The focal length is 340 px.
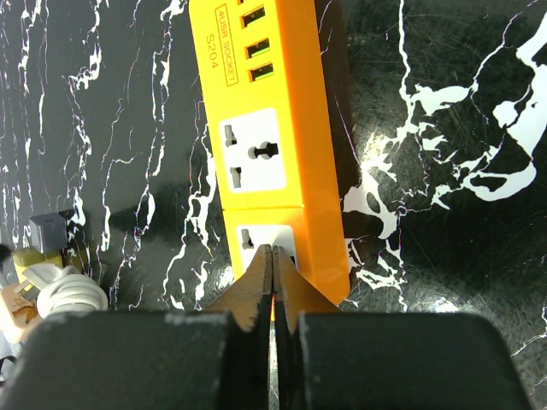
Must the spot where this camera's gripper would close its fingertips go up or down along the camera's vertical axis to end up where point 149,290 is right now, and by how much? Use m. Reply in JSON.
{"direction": "down", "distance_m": 0.051}

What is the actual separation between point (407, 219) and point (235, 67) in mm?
96

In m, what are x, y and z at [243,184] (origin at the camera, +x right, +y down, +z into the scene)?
(-0.015, -0.010, 0.147)

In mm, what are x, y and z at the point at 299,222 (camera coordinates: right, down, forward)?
(9, 5, 133)

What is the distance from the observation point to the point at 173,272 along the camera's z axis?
0.26 metres

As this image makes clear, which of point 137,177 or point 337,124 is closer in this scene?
point 337,124

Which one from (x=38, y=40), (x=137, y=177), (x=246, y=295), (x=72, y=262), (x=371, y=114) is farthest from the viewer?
(x=72, y=262)

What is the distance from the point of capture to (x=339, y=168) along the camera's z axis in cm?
15.8

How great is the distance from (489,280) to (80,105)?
0.33 metres

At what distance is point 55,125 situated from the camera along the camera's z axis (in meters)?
0.33

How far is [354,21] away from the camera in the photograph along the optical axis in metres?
0.14

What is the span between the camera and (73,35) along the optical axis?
276 millimetres

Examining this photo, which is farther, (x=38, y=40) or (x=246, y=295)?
(x=38, y=40)

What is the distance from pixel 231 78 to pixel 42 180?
35.0cm

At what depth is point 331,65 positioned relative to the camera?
0.15 metres

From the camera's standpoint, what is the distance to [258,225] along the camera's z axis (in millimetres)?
146

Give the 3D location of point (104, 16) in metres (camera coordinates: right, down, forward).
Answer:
(-0.128, -0.142, 0.245)

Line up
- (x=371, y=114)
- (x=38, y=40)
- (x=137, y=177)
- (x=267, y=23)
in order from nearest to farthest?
(x=267, y=23), (x=371, y=114), (x=137, y=177), (x=38, y=40)

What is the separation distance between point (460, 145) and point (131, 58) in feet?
0.73

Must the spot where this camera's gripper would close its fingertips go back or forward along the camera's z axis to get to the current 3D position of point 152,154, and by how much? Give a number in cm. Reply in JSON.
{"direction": "forward", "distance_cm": 9.4}

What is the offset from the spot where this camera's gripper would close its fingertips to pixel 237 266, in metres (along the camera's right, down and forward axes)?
(-0.017, 0.008, 0.008)

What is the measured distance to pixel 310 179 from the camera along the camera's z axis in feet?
0.44

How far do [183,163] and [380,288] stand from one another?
0.483 feet

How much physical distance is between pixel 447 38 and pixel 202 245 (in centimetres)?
18.0

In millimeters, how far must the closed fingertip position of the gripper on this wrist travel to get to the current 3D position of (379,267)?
51

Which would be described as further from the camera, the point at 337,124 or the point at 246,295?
the point at 337,124

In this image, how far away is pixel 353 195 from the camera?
0.16 metres
